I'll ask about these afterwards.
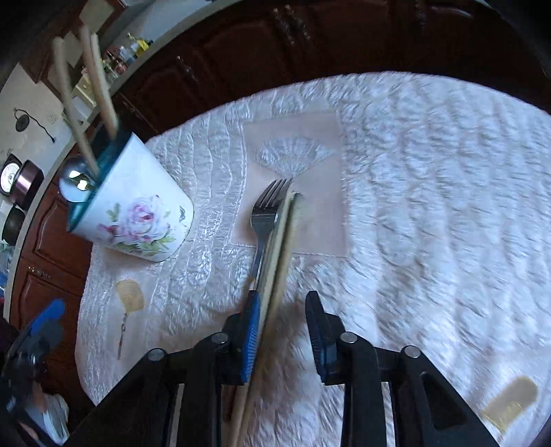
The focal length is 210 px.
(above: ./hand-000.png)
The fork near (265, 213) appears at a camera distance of 16.2 cm.
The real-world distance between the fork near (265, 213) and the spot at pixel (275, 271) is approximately 4.6 cm.
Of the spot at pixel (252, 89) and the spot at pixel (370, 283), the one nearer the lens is the spot at pixel (370, 283).
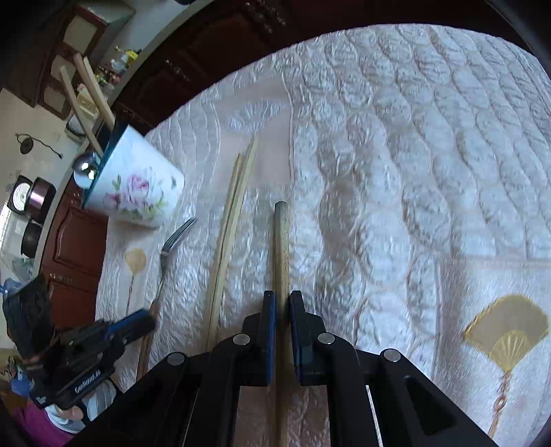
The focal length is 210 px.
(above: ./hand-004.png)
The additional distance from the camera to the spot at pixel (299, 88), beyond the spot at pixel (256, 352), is 8.9 cm.
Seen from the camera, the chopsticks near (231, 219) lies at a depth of 17.6 cm.
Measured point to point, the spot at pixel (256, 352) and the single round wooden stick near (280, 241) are 8.0 cm apart.
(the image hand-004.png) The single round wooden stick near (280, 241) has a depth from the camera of 14.1 cm.
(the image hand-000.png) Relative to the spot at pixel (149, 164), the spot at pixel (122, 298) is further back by 5.3 cm.
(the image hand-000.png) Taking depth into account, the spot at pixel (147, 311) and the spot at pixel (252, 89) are 80.1 cm apart.
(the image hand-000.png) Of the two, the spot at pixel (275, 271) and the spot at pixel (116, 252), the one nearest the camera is the spot at pixel (275, 271).
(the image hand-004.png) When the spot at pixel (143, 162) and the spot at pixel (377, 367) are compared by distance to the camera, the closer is the spot at pixel (377, 367).
